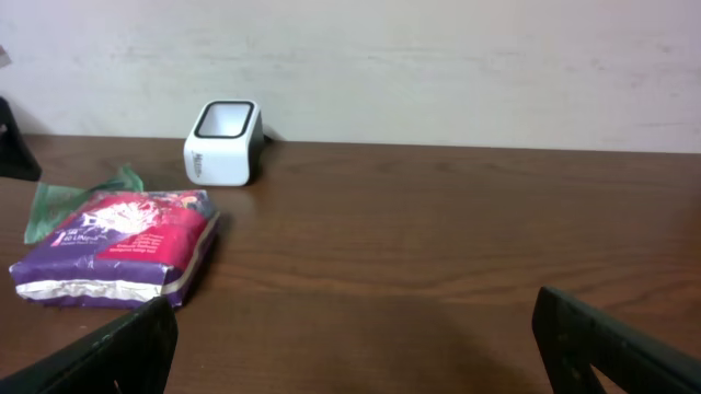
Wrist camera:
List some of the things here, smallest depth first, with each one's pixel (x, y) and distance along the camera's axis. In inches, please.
purple snack bag: [119, 248]; 11.4 in
green plastic bag: [52, 204]; 15.4 in

